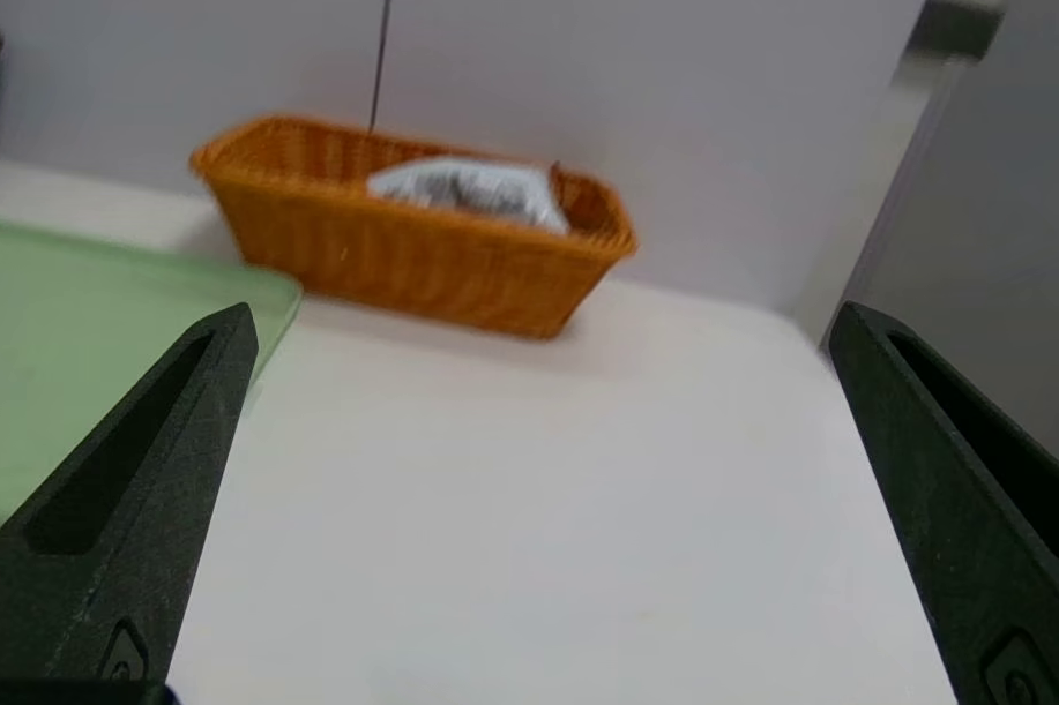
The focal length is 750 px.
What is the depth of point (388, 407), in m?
0.41
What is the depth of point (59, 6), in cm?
58.9
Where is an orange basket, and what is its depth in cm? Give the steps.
Location: (493, 275)
Endpoints: (208, 184), (611, 266)
Size in the image = √((611 - 208)² + (266 - 184)²) = 411 px
Actual size ≈ 25.3 cm
Depth = focal length × actual size / size in the image = 750 × 25.3 / 411 = 46.2 cm
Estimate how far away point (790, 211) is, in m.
0.64
